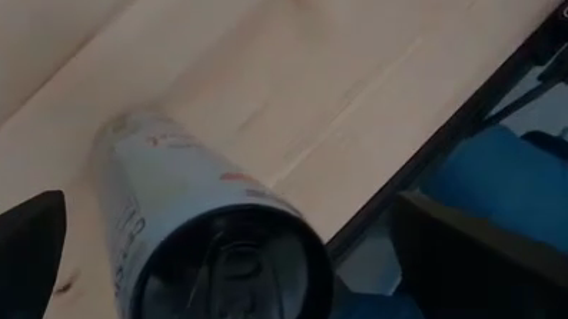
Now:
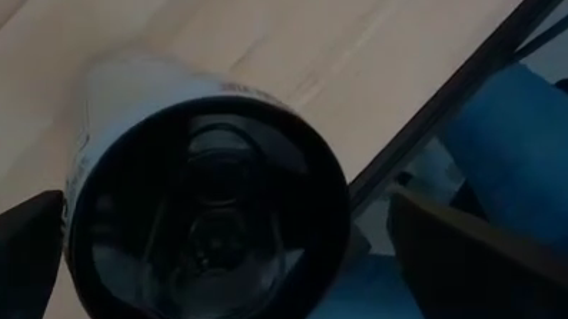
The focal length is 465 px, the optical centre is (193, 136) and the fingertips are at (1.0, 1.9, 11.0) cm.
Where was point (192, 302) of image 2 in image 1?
out of view
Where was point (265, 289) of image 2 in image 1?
out of view
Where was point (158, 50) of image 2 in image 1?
[173, 113]
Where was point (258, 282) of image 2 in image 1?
out of view
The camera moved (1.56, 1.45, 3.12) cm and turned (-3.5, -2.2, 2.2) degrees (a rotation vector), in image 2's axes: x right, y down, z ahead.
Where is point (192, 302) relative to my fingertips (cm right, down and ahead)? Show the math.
Same point in image 1: out of view, so can't triangulate
Depth ≈ 9.6 cm
Right of the camera = (x - centre x) · depth / focal length = (192 - 193) · 9.6 / 465 = 0.0 cm
Down from the camera = (y - centre y) · depth / focal length = (302 - 136) · 9.6 / 465 = 3.4 cm
Offset = (right, down, depth) - fingertips = (0.0, 3.4, 9.6) - (1.0, 1.9, 11.0) = (-1.0, 1.5, -1.4) cm
Between the fingers? maybe
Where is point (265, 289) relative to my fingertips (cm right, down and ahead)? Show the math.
Same point in image 1: out of view, so can't triangulate
Depth ≈ 9.8 cm
Right of the camera = (x - centre x) · depth / focal length = (265 - 193) · 9.8 / 465 = 1.5 cm
Down from the camera = (y - centre y) · depth / focal length = (289 - 136) · 9.8 / 465 = 3.2 cm
Offset = (right, down, depth) - fingertips = (1.5, 3.2, 9.8) - (1.0, 1.9, 11.0) = (0.5, 1.3, -1.2) cm
Between the fingers? yes
